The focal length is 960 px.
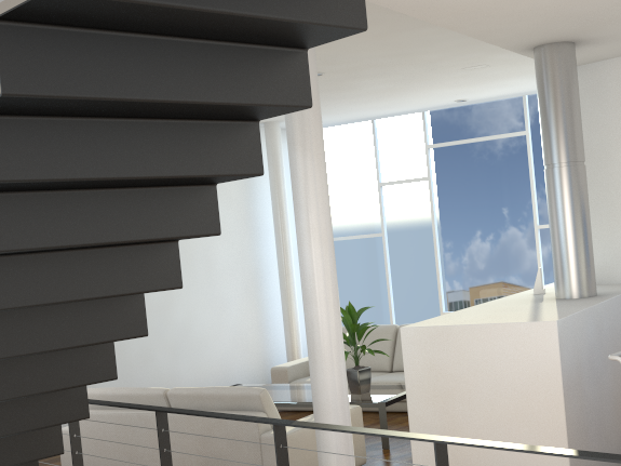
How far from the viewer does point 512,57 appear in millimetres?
6567

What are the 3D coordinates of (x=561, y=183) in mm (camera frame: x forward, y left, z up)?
(5024, -1328, 264)

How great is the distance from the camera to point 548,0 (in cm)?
405

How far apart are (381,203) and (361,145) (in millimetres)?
626

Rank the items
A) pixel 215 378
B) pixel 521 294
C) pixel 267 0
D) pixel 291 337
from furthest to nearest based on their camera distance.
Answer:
pixel 291 337, pixel 215 378, pixel 521 294, pixel 267 0

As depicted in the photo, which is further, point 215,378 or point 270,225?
point 270,225

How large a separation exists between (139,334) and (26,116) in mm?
1216

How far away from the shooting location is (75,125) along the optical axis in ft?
8.29

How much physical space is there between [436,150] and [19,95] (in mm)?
7183

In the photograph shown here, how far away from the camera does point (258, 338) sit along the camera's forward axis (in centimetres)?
881

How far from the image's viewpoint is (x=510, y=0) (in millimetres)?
3988

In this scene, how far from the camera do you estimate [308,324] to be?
12.6 feet

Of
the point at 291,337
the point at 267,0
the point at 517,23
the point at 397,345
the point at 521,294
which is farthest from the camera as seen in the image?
the point at 291,337

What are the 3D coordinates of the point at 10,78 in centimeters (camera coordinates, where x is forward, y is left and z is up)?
(216, 66, 34)

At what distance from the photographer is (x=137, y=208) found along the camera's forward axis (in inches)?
115

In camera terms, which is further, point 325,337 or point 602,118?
point 602,118

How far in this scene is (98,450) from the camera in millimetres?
5373

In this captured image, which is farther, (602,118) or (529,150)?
(529,150)

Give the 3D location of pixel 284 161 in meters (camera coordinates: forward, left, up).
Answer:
(9.44, 0.25, 0.70)

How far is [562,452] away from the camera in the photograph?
2.29 meters

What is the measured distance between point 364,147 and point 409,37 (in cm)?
393

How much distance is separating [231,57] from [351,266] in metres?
7.13

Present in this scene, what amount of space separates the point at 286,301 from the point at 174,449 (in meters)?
3.79
